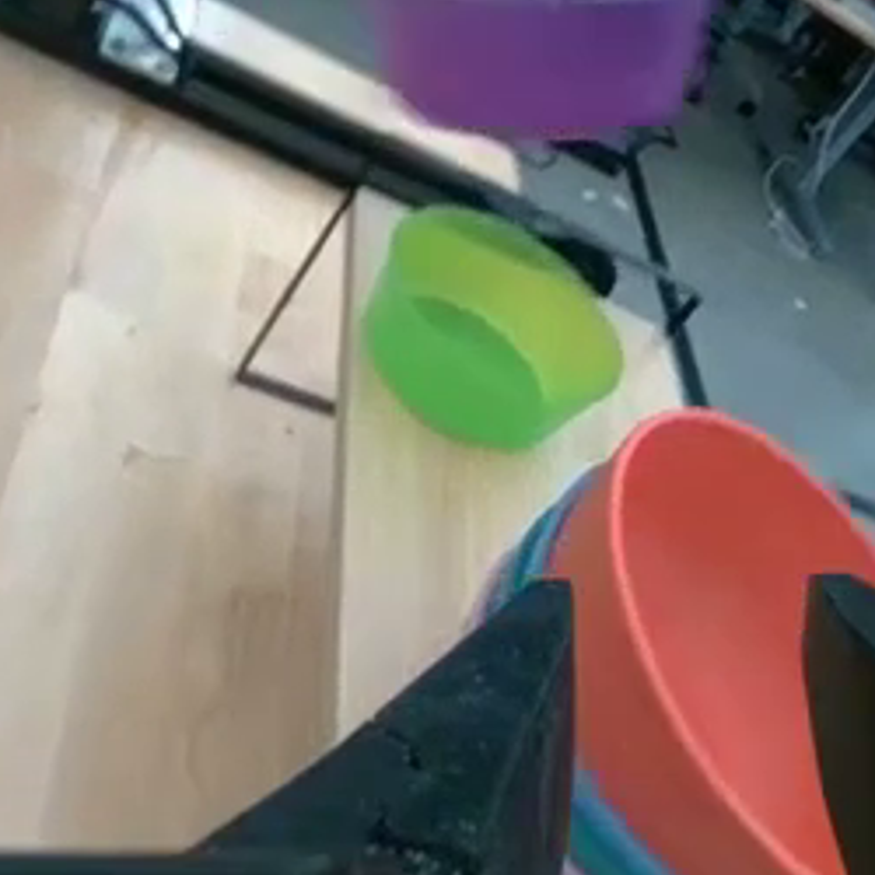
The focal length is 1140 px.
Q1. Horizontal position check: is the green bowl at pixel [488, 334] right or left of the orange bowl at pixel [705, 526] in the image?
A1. left

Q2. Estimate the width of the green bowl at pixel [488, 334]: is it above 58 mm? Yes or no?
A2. Yes

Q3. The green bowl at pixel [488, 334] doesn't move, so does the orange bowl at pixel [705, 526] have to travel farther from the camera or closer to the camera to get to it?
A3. farther

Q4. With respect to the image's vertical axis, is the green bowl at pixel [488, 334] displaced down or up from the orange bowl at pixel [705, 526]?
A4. up

